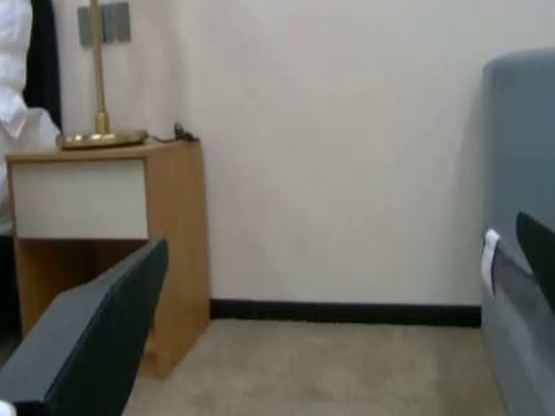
Query: Tell me which of the spot at (27,261) and the spot at (149,277) sits nearer to the lens. Reply in plain English.
Result: Of the spot at (27,261) and the spot at (149,277), nearest the camera position is the spot at (149,277).
Query: how far away is the spot at (50,160) from the camera in this shot
Round it. Reply in plain English.
Result: The depth of the spot at (50,160) is 1.10 m.
Query: how far between the spot at (27,261) and the spot at (240,144)
Round it. Reply in plain English.
Result: The 3D distance between the spot at (27,261) and the spot at (240,144) comes to 0.62 m.
